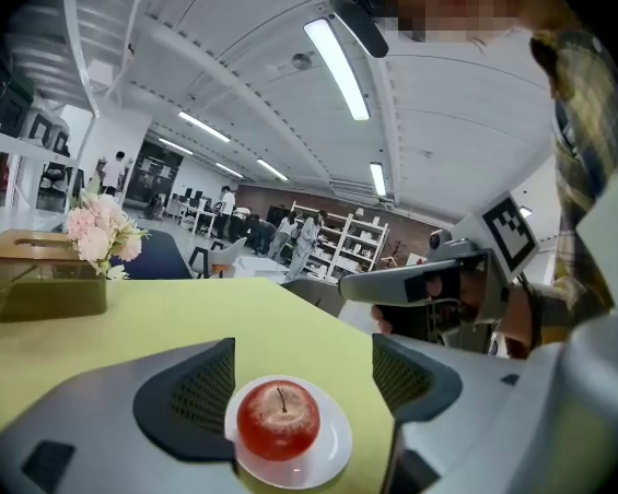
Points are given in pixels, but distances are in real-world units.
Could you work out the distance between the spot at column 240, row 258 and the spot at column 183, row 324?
1.98 m.
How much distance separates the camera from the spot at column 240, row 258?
2.10 m.
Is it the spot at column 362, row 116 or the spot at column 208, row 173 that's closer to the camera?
The spot at column 362, row 116.
